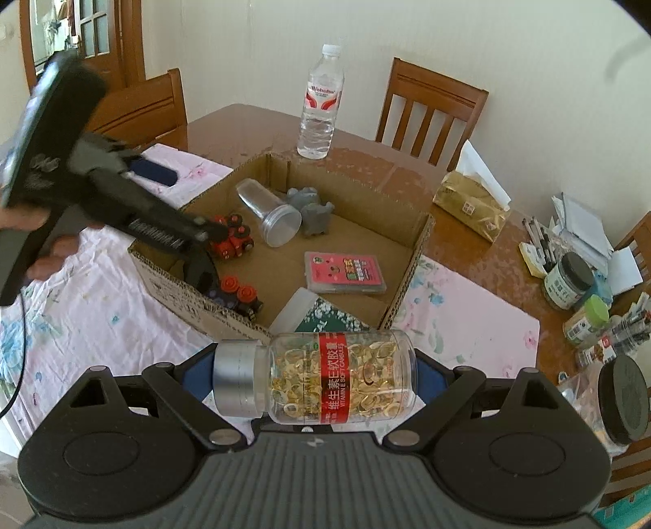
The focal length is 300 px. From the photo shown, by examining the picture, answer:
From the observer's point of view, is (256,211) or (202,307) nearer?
(202,307)

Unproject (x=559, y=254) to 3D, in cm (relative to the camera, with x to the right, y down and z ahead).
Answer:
(47.6, -4.8, 44.7)

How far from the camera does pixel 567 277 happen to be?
34.4 cm

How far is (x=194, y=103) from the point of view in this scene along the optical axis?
1519mm

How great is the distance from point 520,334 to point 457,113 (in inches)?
37.72

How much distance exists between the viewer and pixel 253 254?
1.152ft

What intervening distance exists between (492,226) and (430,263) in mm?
151

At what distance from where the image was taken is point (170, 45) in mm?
1265

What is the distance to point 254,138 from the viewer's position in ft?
1.89

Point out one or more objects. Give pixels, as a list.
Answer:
- clear vitamin capsule bottle (325, 378)

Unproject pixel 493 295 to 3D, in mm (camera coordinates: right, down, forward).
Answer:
(253, 23, 378)

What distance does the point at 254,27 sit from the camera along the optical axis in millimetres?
1047

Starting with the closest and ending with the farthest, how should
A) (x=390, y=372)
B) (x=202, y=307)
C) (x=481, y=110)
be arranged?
(x=390, y=372)
(x=202, y=307)
(x=481, y=110)

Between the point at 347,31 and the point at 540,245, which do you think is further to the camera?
the point at 347,31

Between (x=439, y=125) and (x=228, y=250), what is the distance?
1.07 m

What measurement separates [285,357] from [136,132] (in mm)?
691

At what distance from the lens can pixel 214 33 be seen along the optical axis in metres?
1.13

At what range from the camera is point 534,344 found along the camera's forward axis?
0.33 meters
